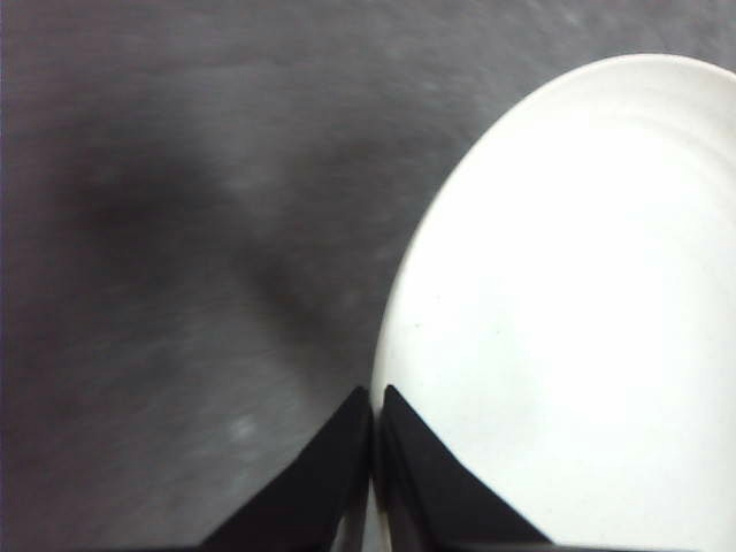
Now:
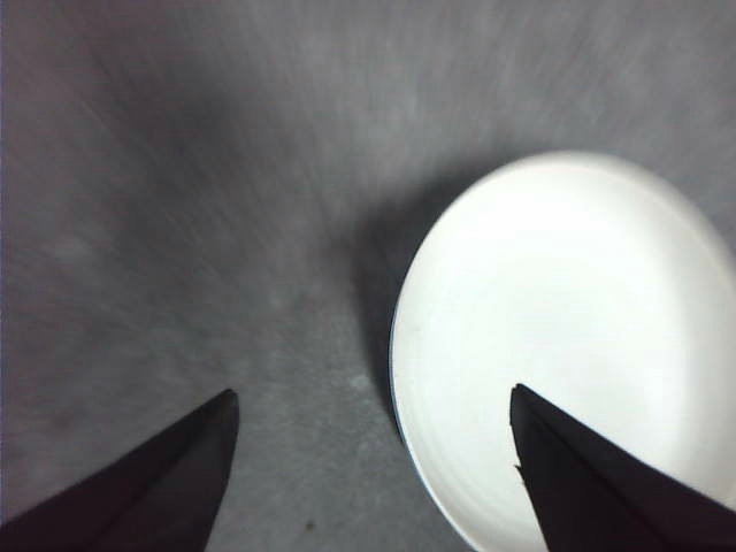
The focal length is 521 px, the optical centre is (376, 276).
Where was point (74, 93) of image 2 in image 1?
[255, 74]
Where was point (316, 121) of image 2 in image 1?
[425, 132]
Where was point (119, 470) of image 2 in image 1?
on the gripper
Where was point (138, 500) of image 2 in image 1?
on the gripper
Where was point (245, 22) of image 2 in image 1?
[382, 52]
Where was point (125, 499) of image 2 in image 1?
on the gripper
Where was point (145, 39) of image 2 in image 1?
[311, 48]
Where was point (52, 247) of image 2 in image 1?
[226, 181]
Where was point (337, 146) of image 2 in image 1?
[438, 153]
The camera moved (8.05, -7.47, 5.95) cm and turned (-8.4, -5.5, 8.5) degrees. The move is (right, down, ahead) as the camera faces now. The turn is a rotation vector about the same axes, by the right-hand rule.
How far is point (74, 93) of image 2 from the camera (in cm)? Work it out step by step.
Match in image 1: (255, 74)
Lens distortion: small
Without the rotation = (255, 74) rotated by (8.4, 5.5, -8.5) degrees = (265, 4)
Parallax in x = 265 − 74 = 191 px
Pixels from centre = 265 − 376 = -111 px
Depth = (focal length × move right − pixels from centre × move ahead) / parallax = (521 × 8.05 − (-111) × 5.95) / 191 = (4194.05 − (-660.45)) / 191 = 4854.5 / 191 = 25.4 cm
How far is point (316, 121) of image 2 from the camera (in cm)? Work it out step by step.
Match in image 1: (425, 132)
Lens distortion: small
Without the rotation = (425, 132) rotated by (8.4, 5.5, -8.5) degrees = (451, 33)
Parallax in x = 451 − 316 = 135 px
Pixels from centre = 451 − 376 = 75 px
Depth = (focal length × move right − pixels from centre × move ahead) / parallax = (521 × 8.05 − 75 × 5.95) / 135 = (4194.05 − 446.25) / 135 = 3747.8 / 135 = 27.8 cm
